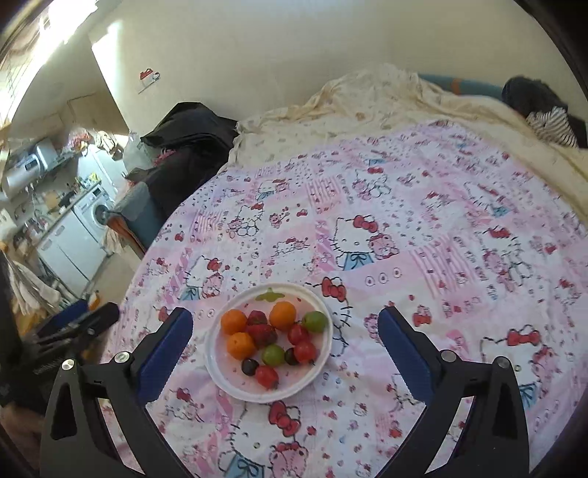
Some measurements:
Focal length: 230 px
The surface at (x=238, y=124) and the surface at (x=425, y=193) sit about 1351 mm from each other.
Of the surface at (x=238, y=124) and the surface at (x=473, y=219), the one with the larger depth is the surface at (x=238, y=124).
Of the two, the surface at (x=425, y=193) and the surface at (x=200, y=155), the farther is the surface at (x=200, y=155).
In this image, the depth of the surface at (x=463, y=265) is roughly 259 mm.
The depth of the surface at (x=371, y=103) is 1023 mm.
Looking through the camera, the surface at (x=336, y=139) is about 839 mm away.
The 3D distance between the surface at (x=473, y=219) and the surface at (x=200, y=155) comes to 1168 mm.
